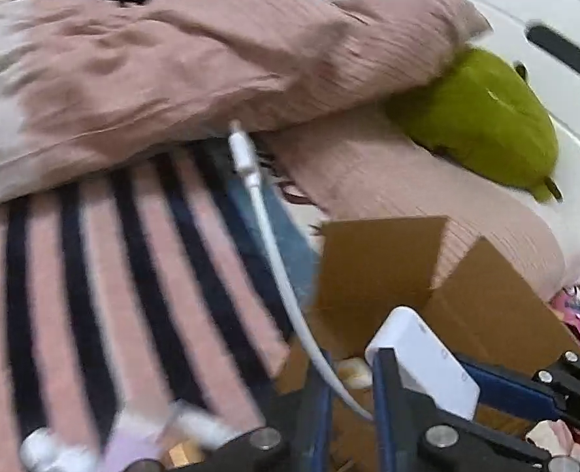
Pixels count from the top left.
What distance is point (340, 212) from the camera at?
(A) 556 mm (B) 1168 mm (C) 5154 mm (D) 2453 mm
A
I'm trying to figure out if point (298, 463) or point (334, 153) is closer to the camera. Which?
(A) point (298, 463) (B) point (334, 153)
A
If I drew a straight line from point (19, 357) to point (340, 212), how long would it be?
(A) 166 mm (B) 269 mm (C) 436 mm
C
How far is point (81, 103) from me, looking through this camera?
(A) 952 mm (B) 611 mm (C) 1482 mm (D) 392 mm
D
